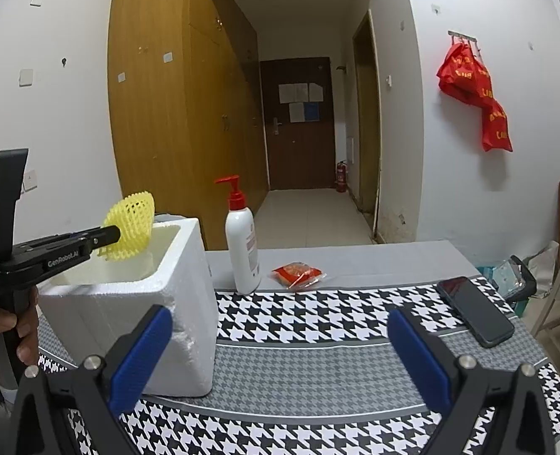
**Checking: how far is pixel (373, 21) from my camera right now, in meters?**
Roughly 1.459 m.

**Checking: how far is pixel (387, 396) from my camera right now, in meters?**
Roughly 0.225 m.

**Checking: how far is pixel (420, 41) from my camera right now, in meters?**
Roughly 0.903 m.

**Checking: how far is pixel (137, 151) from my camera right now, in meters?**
Roughly 1.401 m.

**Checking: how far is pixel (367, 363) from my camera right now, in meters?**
Roughly 0.277 m.

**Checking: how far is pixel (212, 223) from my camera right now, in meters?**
Roughly 1.725 m.

